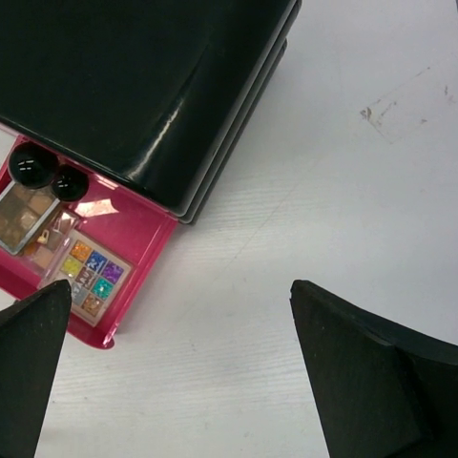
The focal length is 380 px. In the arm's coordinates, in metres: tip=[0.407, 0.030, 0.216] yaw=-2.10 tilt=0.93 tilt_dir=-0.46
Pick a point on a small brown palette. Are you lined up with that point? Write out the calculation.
Small brown palette: at (19, 215)
Where the gripper would land if it went straight down: (201, 275)
Error right in the picture: about -0.171 m
Error up in the picture: about 0.060 m
Picture right, in the arm's axes = (cos(yaw), sin(yaw)) = (cos(-2.10), sin(-2.10)) = (-0.505, -0.863)
Picture up, in the arm's axes = (-sin(yaw), cos(yaw)) = (0.863, -0.505)
Move = error right * picture right + error up * picture up = -0.171 * (-0.505, -0.863) + 0.060 * (0.863, -0.505) = (0.138, 0.117) m
New position = tip + move = (0.407, 0.030) + (0.138, 0.117) = (0.545, 0.147) m
Distance to move = sqrt(0.138^2 + 0.117^2) = 0.181 m
Lined up (within 0.02 m)? 0.181 >= 0.02, so no
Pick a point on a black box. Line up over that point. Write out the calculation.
Black box: at (112, 86)
Where the gripper would land if it went straight down: (201, 275)
Error right in the picture: about -0.038 m
Error up in the picture: about 0.107 m
Picture right, in the arm's axes = (cos(yaw), sin(yaw)) = (cos(-2.10), sin(-2.10)) = (-0.505, -0.863)
Picture up, in the arm's axes = (-sin(yaw), cos(yaw)) = (0.863, -0.505)
Move = error right * picture right + error up * picture up = -0.038 * (-0.505, -0.863) + 0.107 * (0.863, -0.505) = (0.112, -0.021) m
New position = tip + move = (0.407, 0.030) + (0.112, -0.021) = (0.519, 0.009) m
Distance to move = sqrt(0.112^2 + (-0.021)^2) = 0.114 m
Lined up already (within 0.02 m)? 0.114 >= 0.02, so no
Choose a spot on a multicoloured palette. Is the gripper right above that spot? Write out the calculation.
Multicoloured palette: at (91, 277)
Where the gripper would land if it went straight down: (201, 275)
Error right in the picture: about -0.107 m
Error up in the picture: about 0.000 m
Picture right, in the arm's axes = (cos(yaw), sin(yaw)) = (cos(-2.10), sin(-2.10)) = (-0.505, -0.863)
Picture up, in the arm's axes = (-sin(yaw), cos(yaw)) = (0.863, -0.505)
Move = error right * picture right + error up * picture up = -0.107 * (-0.505, -0.863) + 0.000 * (0.863, -0.505) = (0.054, 0.092) m
New position = tip + move = (0.407, 0.030) + (0.054, 0.092) = (0.461, 0.122) m
Distance to move = sqrt(0.054^2 + 0.092^2) = 0.107 m
Lined up (within 0.02 m)? 0.107 >= 0.02, so no
